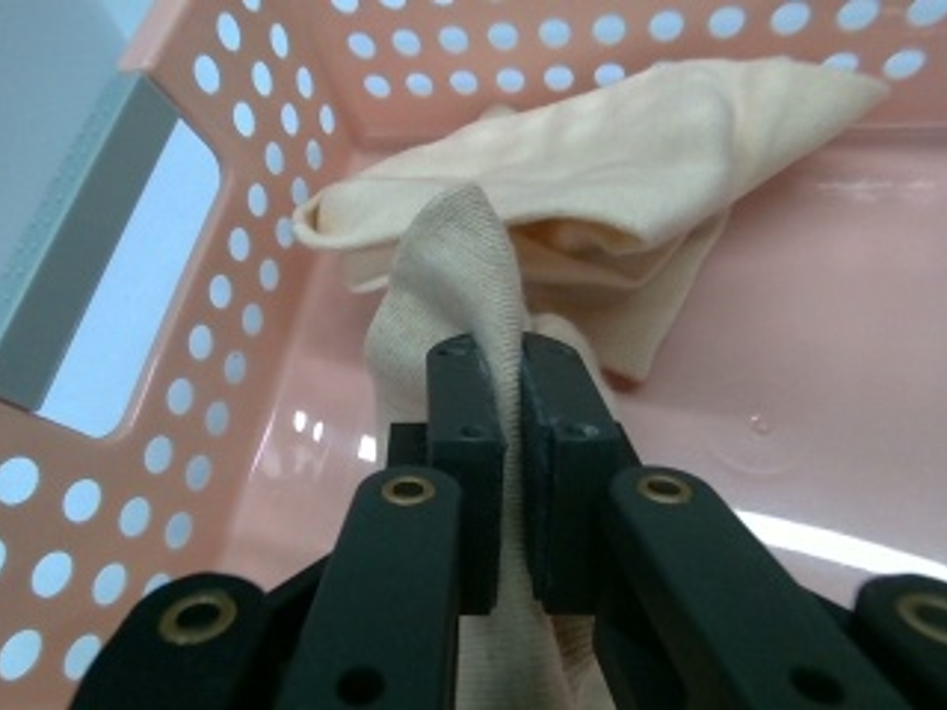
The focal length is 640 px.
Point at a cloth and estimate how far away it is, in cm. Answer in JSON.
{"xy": [614, 170], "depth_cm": 15.7}
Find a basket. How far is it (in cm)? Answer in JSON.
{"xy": [859, 391], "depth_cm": 15.5}
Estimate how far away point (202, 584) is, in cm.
6.2
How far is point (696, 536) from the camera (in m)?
0.064
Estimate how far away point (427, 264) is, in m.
0.111
